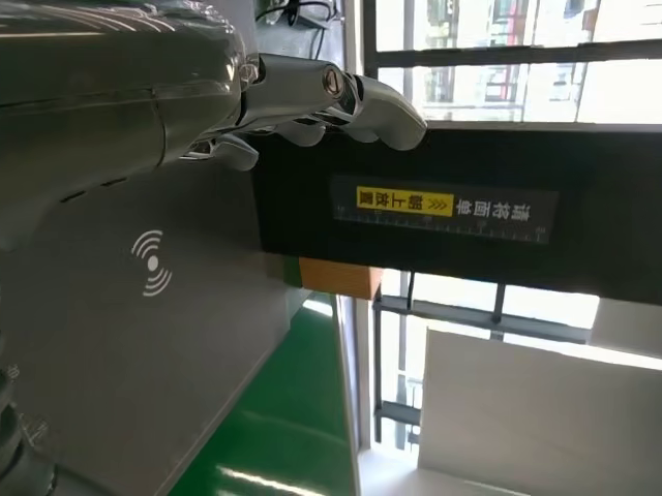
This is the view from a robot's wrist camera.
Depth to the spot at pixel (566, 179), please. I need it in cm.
Its depth is about 37 centimeters.
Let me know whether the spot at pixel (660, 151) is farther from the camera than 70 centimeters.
no
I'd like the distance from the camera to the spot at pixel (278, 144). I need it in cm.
Roughly 45 centimeters from the viewpoint.
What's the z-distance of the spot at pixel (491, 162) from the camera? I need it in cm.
That's 39 centimeters.
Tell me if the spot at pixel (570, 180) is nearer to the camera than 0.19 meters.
no
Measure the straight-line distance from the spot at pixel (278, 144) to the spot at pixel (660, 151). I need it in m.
It comes to 0.32 meters.
